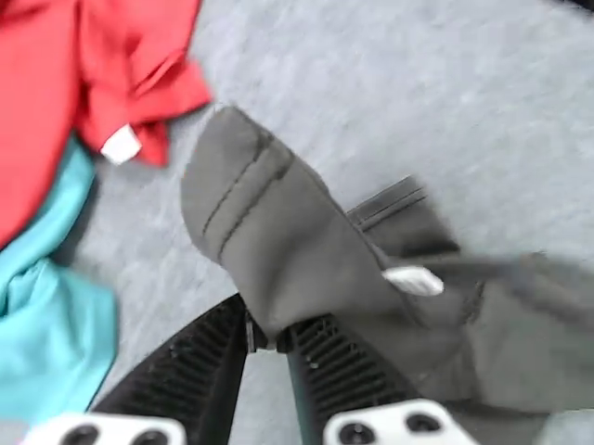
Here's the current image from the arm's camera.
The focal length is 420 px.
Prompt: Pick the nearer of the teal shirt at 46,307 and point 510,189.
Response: The teal shirt at 46,307.

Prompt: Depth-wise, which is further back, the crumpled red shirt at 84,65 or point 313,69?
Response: Point 313,69.

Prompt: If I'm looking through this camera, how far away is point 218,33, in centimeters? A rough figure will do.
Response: Approx. 30 cm.

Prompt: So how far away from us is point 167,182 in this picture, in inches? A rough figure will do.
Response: Approx. 11 in.

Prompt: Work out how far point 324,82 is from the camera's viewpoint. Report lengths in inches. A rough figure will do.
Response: Approx. 12 in.

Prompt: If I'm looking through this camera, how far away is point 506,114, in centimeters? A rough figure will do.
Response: Approx. 32 cm.

